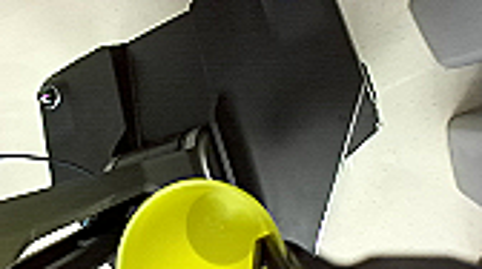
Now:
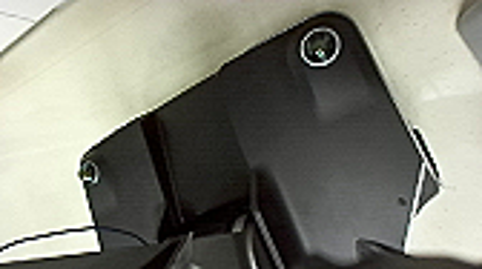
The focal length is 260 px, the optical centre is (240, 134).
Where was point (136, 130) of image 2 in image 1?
[104, 56]
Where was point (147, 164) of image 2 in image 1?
[112, 89]
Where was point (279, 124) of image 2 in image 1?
[243, 49]
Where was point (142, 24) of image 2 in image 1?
out of view
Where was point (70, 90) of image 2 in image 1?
[38, 34]
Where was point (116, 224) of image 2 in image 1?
[71, 150]
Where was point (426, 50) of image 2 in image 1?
[382, 23]
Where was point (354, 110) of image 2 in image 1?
[310, 38]
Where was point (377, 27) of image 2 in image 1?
out of view
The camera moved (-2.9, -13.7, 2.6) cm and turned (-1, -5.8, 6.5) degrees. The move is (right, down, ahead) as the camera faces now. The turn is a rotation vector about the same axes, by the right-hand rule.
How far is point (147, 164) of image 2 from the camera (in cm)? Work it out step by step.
Same point in image 1: (112, 89)
Lens distortion: small
Without the rotation = (112, 89) rotated by (1, 5.8, -6.5) degrees = (139, 99)
Disparity in y = 99 - 164 = -65 px
Pixels from centre = 99 - 134 = -35 px
Depth = (focal length * move down - pixels from centre * move ahead) / disparity = (260 * (-13.7) - (-35) * 2.6) / (-65) = (-3562 - (-91)) / (-65) = -3471 / (-65) = 53.4 cm
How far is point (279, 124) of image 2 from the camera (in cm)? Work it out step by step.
Same point in image 1: (243, 49)
Lens distortion: small
Without the rotation = (243, 49) rotated by (1, 5.8, -6.5) degrees = (259, 42)
Disparity in y = 42 - 124 = -82 px
Pixels from centre = 42 - 134 = -92 px
Depth = (focal length * move down - pixels from centre * move ahead) / disparity = (260 * (-13.7) - (-92) * 2.6) / (-82) = (-3562 - (-239.2)) / (-82) = -3322.8 / (-82) = 40.5 cm
